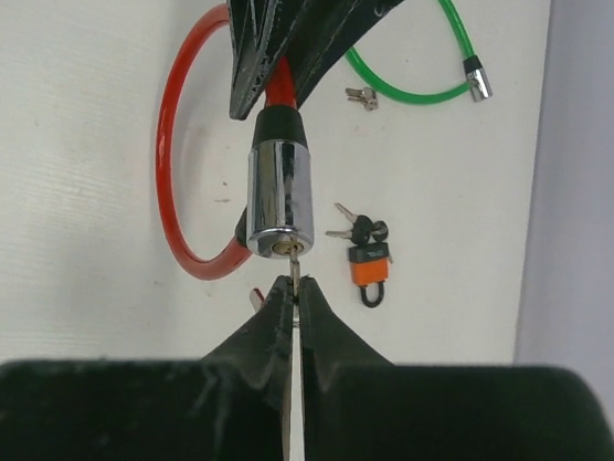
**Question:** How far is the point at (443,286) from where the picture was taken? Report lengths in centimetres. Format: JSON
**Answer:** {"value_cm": 55.5}

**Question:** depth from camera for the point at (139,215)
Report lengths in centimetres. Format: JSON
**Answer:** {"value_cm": 37.9}

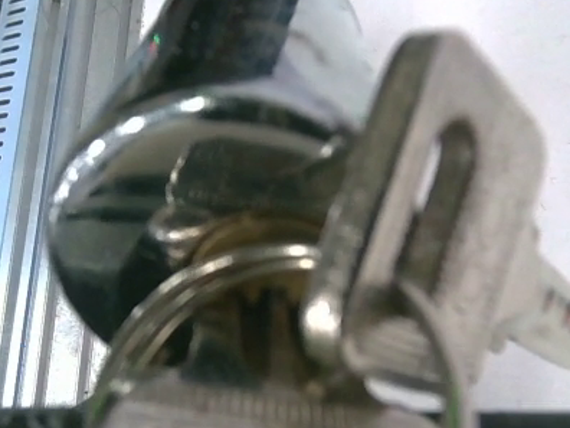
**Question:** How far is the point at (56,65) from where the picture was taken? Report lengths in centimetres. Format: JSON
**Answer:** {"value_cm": 39.6}

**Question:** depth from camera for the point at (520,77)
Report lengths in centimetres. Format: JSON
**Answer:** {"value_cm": 31.0}

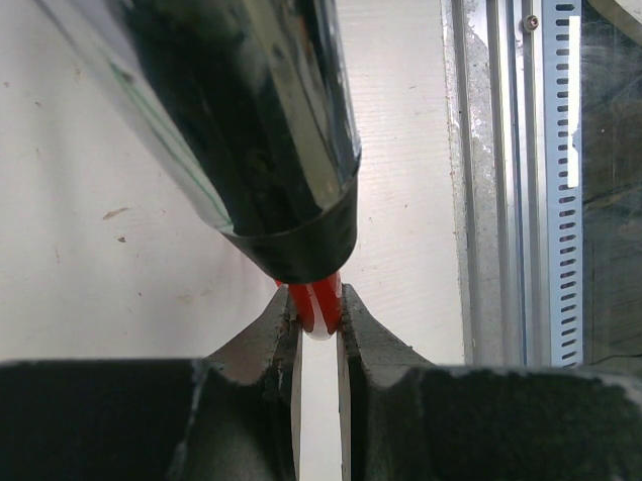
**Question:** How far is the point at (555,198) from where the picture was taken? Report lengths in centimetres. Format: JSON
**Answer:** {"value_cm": 33.0}

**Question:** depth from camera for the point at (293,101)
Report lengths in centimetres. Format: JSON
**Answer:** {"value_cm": 5.5}

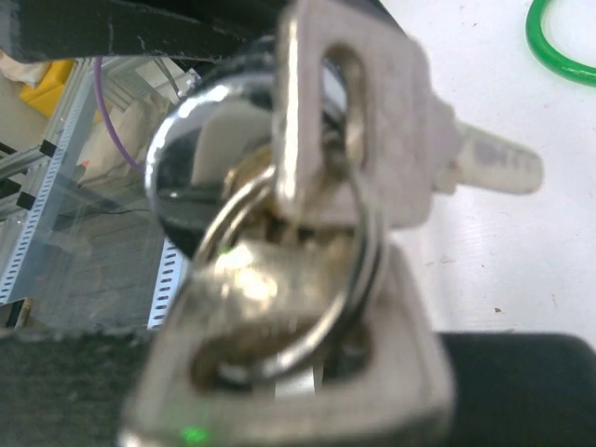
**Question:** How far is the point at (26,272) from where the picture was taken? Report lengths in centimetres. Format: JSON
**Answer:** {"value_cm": 60.9}

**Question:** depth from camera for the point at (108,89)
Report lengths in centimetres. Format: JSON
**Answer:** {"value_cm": 92.2}

